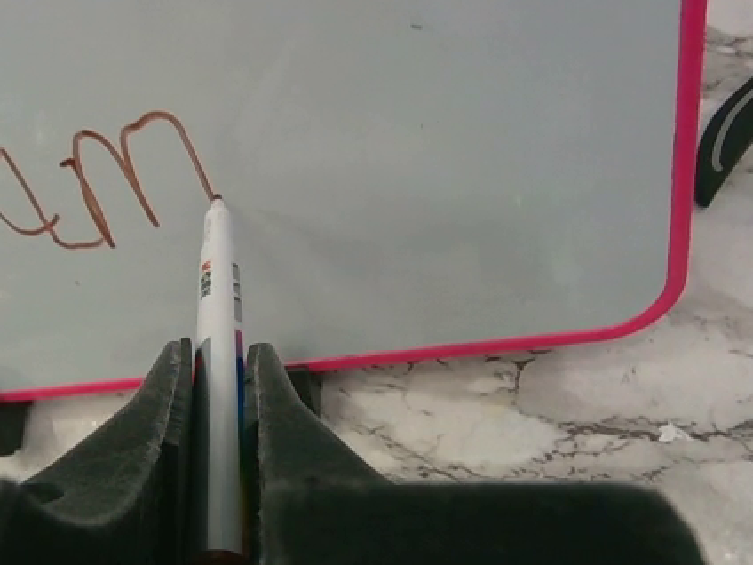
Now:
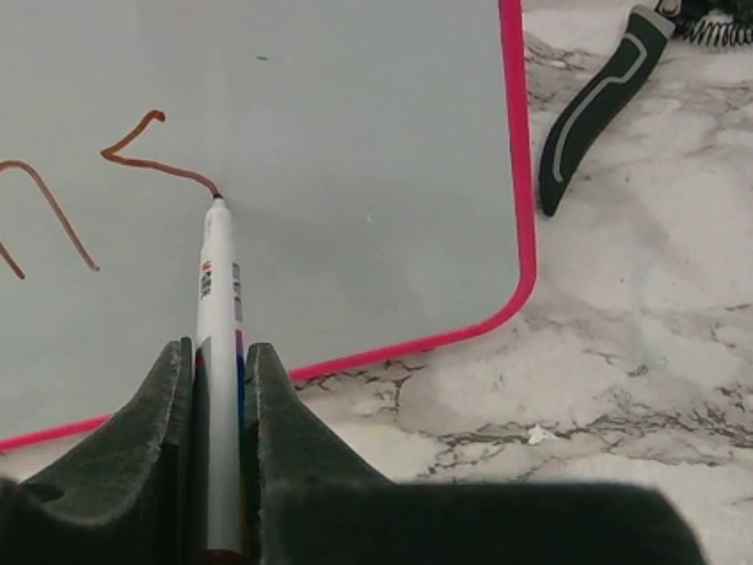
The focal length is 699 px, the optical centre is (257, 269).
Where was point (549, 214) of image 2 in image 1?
[703, 205]
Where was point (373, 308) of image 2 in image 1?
[501, 283]
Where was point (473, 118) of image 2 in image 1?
[628, 84]
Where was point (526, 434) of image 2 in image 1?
[656, 431]
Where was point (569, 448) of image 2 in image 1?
[704, 451]
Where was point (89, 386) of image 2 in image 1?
hidden
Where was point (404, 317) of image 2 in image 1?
[532, 295]
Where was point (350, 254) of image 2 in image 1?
[482, 224]
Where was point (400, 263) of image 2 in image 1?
[534, 237]
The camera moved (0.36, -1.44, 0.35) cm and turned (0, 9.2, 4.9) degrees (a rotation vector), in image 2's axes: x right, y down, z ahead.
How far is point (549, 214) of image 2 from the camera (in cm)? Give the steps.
Same point in image 1: (703, 205)
Lens distortion: small
With the camera's turn undone = (703, 205) rotated by (0, -9.2, -4.9) degrees = (552, 180)
Disparity in y = 180 − 214 = -34 px
Pixels from centre = 180 − 269 = -89 px
Depth = (focal length × move down − pixels from centre × move ahead) ÷ disparity = (699 × (-1.44) − (-89) × 0.35) ÷ (-34) = (-1006.56 − (-31.15)) ÷ (-34) = -975.41 ÷ (-34) = 28.7 cm
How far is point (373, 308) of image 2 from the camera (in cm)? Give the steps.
Same point in image 1: (501, 283)
Lens distortion: small
With the camera's turn undone = (501, 283) rotated by (0, -9.2, -4.9) degrees = (381, 267)
Disparity in y = 267 − 308 = -41 px
Pixels from centre = 267 − 269 = -2 px
Depth = (focal length × move down − pixels from centre × move ahead) ÷ disparity = (699 × (-1.44) − (-2) × 0.35) ÷ (-41) = (-1006.56 − (-0.7)) ÷ (-41) = -1005.86 ÷ (-41) = 24.5 cm
